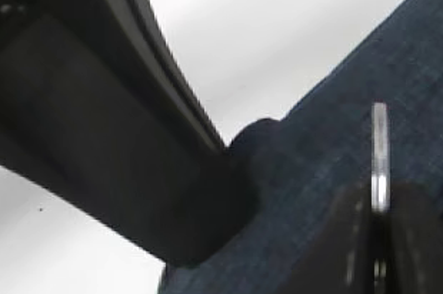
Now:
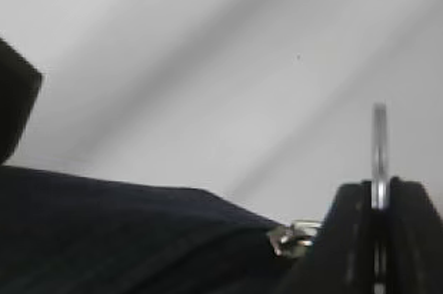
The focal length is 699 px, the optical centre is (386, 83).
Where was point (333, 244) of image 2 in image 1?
on the gripper
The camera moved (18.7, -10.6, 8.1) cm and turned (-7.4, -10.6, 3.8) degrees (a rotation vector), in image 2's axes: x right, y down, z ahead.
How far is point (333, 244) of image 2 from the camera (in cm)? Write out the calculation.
Match in image 1: it moves with the camera, so can't triangulate
Depth by eye ≈ 9.5 cm
